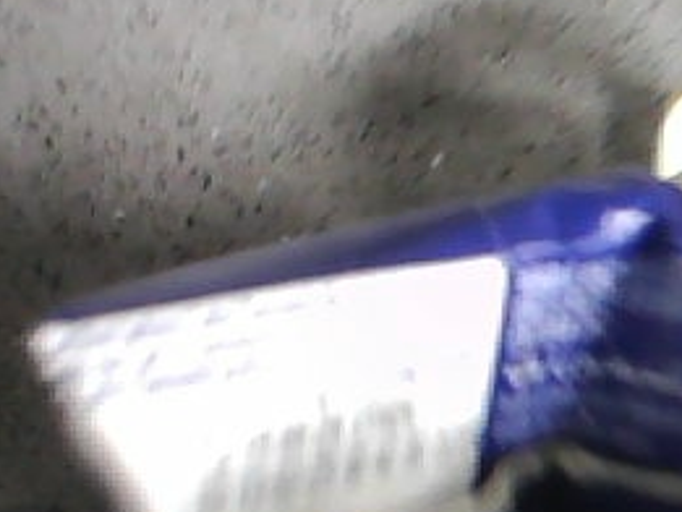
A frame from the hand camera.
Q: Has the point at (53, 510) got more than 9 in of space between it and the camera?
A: no
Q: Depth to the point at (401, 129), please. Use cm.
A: 33 cm
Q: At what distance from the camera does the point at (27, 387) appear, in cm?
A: 30 cm
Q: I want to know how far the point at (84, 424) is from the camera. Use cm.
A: 10 cm
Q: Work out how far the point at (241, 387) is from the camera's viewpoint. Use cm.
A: 11 cm
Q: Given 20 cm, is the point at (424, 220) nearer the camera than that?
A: yes
